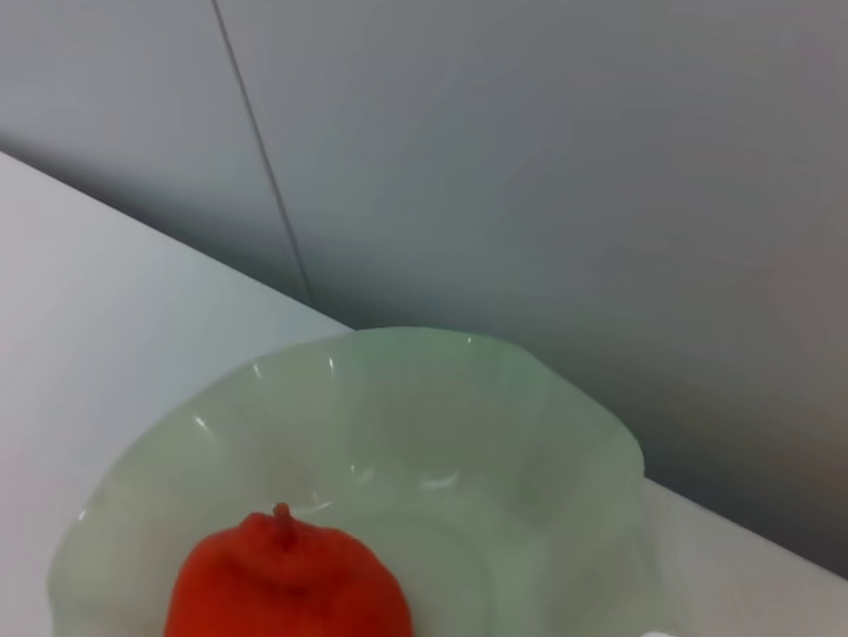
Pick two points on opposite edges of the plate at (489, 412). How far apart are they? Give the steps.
Physical span ≈ 21.1 cm
Opposite edges: (83, 507), (648, 507)
Apparent span = 648 − 83 = 565 px
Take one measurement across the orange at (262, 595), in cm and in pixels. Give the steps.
Physical span ≈ 8.0 cm
Opposite edges: (172, 595), (403, 595)
Apparent span = 403 − 172 = 231 px
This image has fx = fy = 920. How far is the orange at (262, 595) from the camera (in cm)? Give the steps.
Depth = focal length × physical span ÷ apparent span = 920 × 8.0 ÷ 231 = 31.9 cm
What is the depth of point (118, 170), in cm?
62.1
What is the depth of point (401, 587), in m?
0.374
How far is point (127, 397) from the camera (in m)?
0.477
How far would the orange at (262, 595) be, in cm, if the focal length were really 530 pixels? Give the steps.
Depth = focal length × physical span ÷ apparent span = 530 × 8.0 ÷ 231 = 18.4 cm
